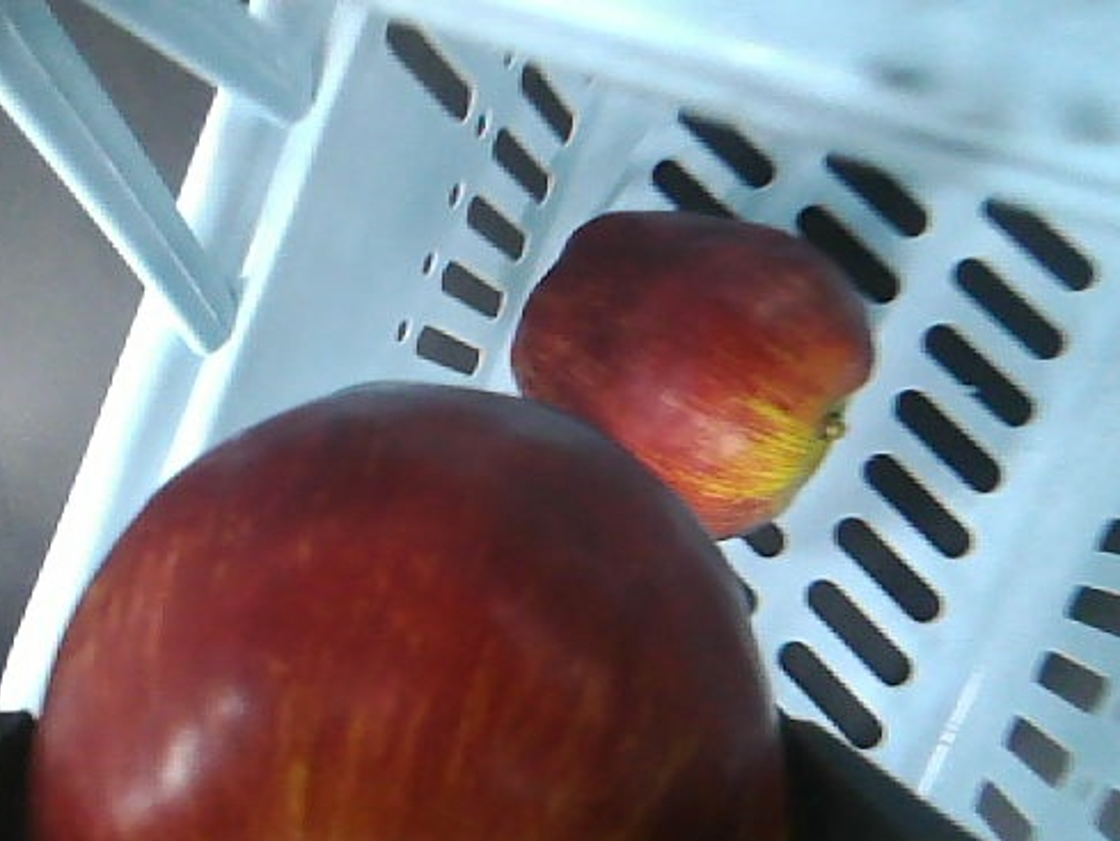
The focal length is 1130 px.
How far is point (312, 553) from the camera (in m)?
0.093
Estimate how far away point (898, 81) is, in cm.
15.0
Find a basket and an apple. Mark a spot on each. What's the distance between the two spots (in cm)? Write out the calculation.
Basket: pixel (401, 159), depth: about 22.6 cm
Apple: pixel (408, 800), depth: about 8.5 cm
Gap in the image plane: about 9.4 cm
Depth gap = 22.6 - 8.5 = 14.1 cm
Distance = sqrt(gap in the image plane^2 + depth gap^2) = sqrt(9.4^2 + 14.1^2) = 16.9 cm
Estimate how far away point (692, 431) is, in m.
0.251
